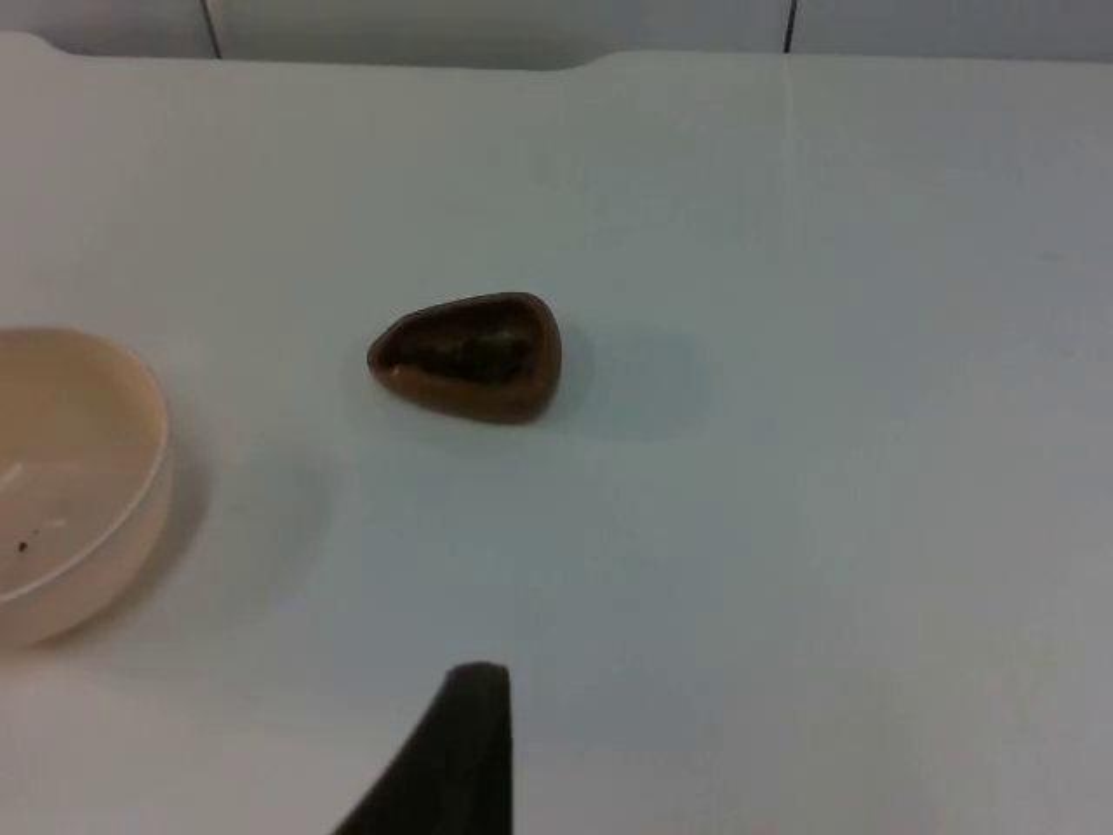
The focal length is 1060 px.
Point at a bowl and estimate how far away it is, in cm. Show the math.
Location: (87, 465)
Edge pixels: (86, 334), (86, 618)
Apparent span = 618 - 334 = 284 px
True span ≈ 12.0 cm
Depth = focal length · true span / apparent span = 1060 · 12.0 / 284 = 44.8 cm
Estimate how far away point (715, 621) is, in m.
0.44
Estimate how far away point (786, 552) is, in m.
0.46
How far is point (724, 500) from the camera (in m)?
0.48
